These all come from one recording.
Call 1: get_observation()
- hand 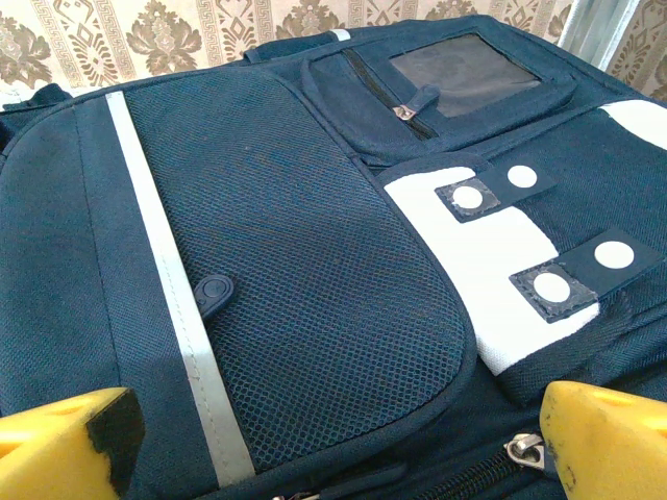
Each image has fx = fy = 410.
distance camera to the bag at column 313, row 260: 17 centimetres
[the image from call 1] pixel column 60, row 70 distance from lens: 40 centimetres
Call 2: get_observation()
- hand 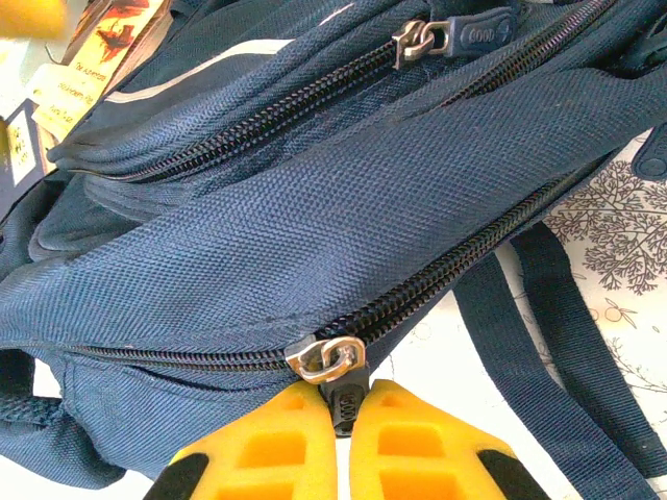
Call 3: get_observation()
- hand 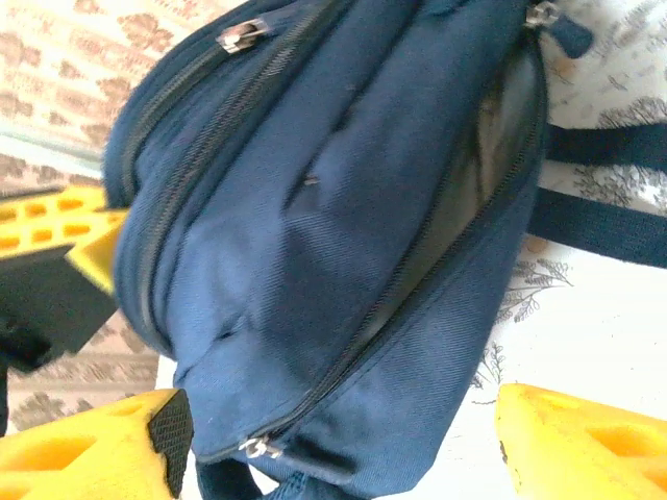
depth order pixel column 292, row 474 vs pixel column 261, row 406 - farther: pixel column 292, row 474
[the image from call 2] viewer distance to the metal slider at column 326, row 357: 8 centimetres
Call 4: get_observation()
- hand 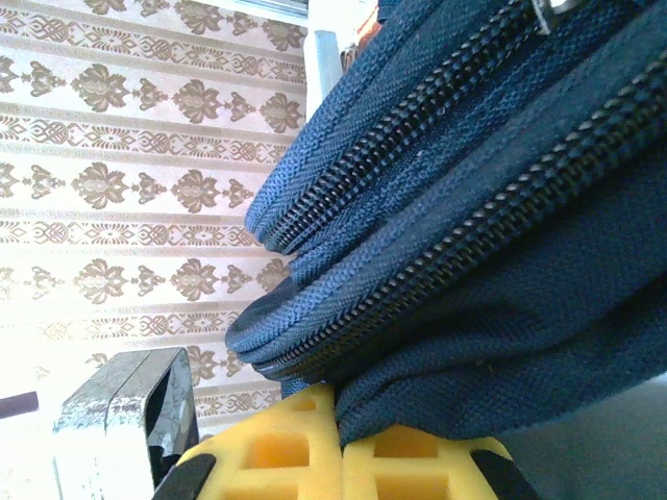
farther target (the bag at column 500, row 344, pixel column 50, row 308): pixel column 50, row 308
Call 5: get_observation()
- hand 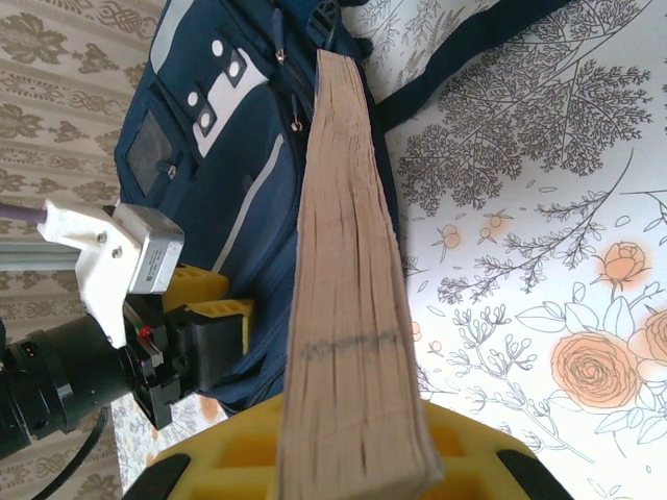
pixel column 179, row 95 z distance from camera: 43 centimetres
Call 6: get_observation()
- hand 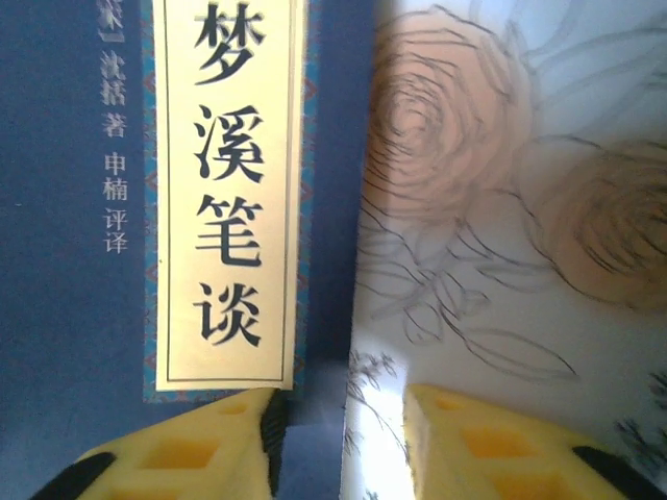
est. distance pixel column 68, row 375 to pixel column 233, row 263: 5 centimetres
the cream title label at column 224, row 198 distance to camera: 9 centimetres
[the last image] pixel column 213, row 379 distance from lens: 9 centimetres
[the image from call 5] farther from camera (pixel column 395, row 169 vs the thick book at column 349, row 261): pixel column 395, row 169
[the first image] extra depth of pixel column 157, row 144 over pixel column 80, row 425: 14 centimetres
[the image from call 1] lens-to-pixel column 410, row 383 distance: 14 centimetres
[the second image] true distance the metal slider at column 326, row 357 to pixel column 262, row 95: 6 centimetres
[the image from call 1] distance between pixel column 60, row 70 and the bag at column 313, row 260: 39 centimetres
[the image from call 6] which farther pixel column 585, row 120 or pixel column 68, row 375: pixel column 68, row 375
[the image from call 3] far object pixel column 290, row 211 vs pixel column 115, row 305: pixel column 115, row 305
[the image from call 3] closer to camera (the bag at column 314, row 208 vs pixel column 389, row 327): the bag at column 314, row 208
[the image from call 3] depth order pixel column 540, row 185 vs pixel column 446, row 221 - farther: pixel column 540, row 185
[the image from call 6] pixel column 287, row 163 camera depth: 9 centimetres
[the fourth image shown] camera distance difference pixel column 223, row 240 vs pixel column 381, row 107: 60 centimetres
